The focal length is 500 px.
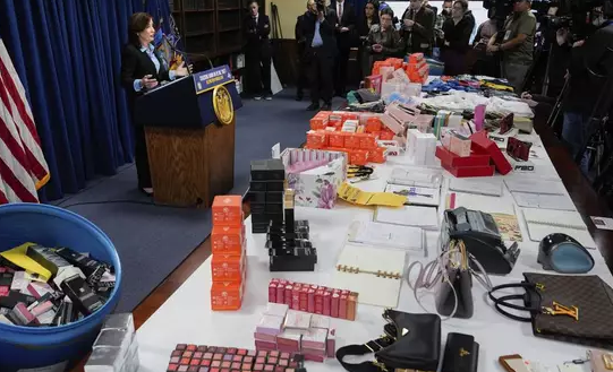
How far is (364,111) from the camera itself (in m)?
3.25

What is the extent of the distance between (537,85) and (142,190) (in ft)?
15.8

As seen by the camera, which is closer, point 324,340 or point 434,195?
point 324,340

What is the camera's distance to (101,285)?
136 cm

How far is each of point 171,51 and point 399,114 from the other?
264cm

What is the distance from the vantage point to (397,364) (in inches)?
42.5

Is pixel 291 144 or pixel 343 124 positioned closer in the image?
pixel 343 124

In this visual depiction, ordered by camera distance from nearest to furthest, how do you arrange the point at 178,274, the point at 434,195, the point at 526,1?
the point at 178,274 < the point at 434,195 < the point at 526,1

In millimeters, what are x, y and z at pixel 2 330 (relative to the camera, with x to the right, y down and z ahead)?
(-665, 317, 1097)

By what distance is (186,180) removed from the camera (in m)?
3.37

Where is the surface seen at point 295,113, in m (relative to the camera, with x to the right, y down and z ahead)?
(-0.15, -0.95, 6.63)

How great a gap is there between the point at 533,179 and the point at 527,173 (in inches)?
3.4

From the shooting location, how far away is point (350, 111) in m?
3.22

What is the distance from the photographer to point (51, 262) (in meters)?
1.41

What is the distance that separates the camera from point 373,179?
7.34 feet

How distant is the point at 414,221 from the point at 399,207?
123 millimetres

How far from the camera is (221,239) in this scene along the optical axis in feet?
4.22

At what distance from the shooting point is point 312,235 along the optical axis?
172 centimetres

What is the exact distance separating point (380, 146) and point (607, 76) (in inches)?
79.5

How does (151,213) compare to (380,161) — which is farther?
(151,213)

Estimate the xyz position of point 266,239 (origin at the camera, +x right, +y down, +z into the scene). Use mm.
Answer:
(-128, 172, 1620)

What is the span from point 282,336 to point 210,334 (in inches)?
8.3

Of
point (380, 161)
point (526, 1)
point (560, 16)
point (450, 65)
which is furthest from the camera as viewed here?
point (450, 65)
